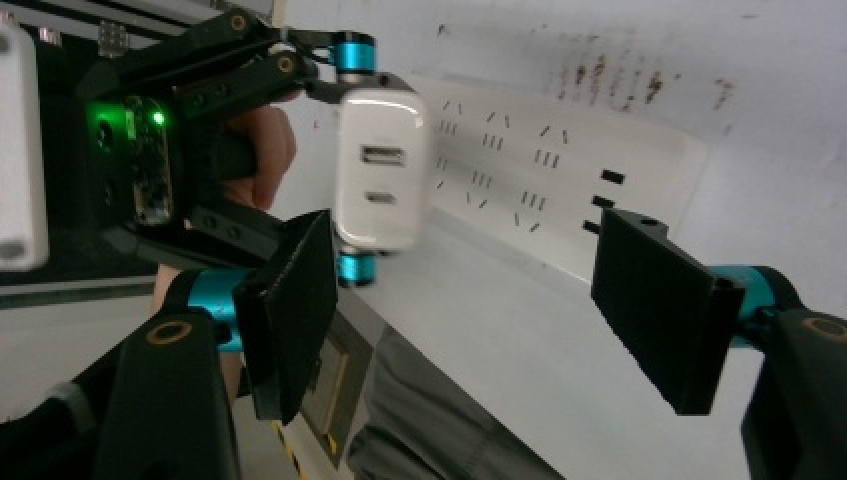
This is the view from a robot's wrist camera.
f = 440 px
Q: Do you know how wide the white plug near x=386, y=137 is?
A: 3.3 cm
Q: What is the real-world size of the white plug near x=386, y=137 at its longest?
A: 5.6 cm
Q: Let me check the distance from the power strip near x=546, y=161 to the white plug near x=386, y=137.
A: 13.3 cm
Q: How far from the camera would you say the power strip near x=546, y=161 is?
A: 25.1 cm
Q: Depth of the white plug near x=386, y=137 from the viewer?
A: 14.8 cm
